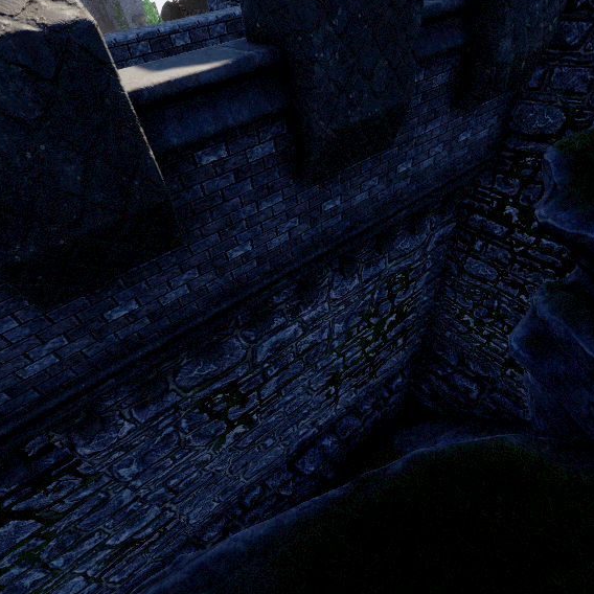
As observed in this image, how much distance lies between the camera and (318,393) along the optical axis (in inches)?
356

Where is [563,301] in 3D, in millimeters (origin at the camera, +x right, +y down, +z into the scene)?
(3209, 61, 4045)

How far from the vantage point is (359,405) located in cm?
1133

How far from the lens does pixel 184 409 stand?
602 cm

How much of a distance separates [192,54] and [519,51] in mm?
4313

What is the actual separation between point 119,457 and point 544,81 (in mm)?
9624

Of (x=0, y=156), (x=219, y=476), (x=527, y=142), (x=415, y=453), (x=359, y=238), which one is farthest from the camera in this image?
(x=219, y=476)

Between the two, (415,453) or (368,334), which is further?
(368,334)

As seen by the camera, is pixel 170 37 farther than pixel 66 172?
Yes

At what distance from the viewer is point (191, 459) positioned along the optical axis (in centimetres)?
705

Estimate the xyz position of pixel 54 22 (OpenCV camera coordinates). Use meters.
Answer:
(-1.39, -1.57, 1.93)

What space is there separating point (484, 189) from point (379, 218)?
3595mm

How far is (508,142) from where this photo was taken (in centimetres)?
661

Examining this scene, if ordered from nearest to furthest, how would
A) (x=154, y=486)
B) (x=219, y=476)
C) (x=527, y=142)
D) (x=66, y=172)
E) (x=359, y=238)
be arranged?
(x=66, y=172)
(x=359, y=238)
(x=527, y=142)
(x=154, y=486)
(x=219, y=476)

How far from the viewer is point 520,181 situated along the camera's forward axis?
6781 mm

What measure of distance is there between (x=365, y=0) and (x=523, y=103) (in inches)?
190

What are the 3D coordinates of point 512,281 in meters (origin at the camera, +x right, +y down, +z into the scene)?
(5.15, -0.35, 8.00)

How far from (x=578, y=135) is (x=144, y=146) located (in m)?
5.21

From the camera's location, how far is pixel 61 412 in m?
4.01

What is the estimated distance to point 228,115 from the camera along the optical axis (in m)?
3.21

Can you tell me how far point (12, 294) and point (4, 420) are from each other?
5.20 ft

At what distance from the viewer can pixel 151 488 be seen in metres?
6.73

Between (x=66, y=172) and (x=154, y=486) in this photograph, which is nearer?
(x=66, y=172)
